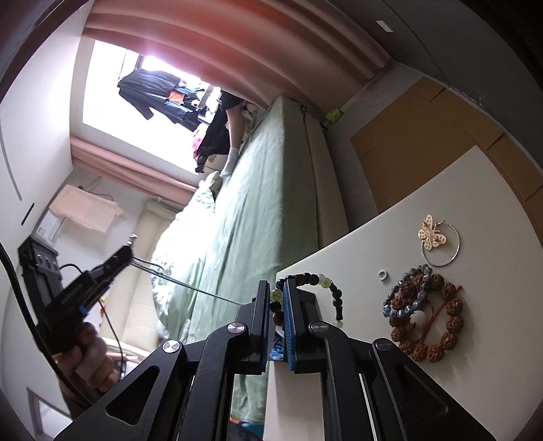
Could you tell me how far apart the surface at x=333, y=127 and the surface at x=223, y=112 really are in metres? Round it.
approx. 0.9 meters
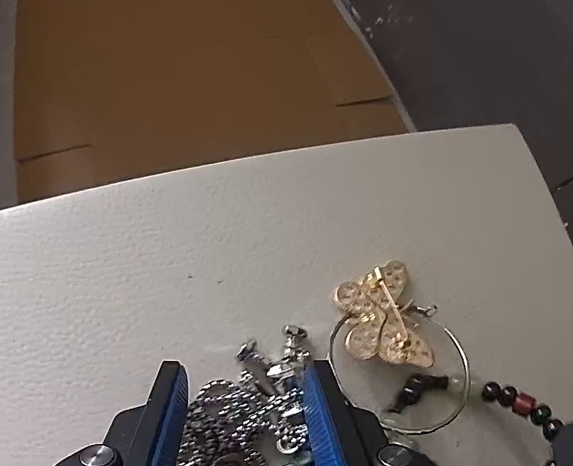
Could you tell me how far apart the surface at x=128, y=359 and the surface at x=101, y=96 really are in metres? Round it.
approx. 0.6 meters
